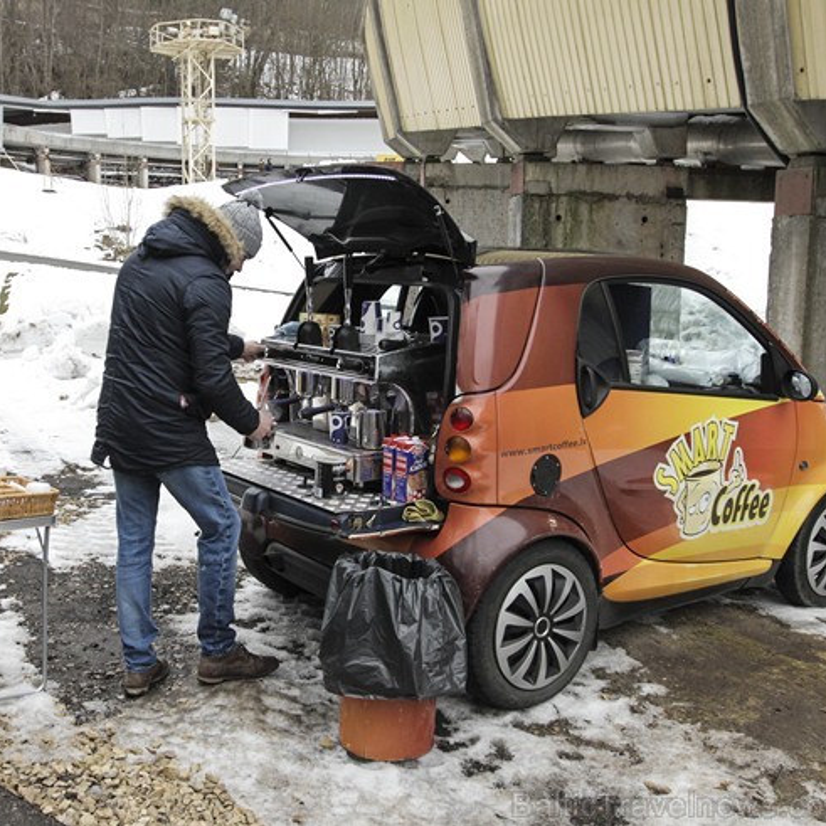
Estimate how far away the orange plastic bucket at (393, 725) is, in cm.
383.0
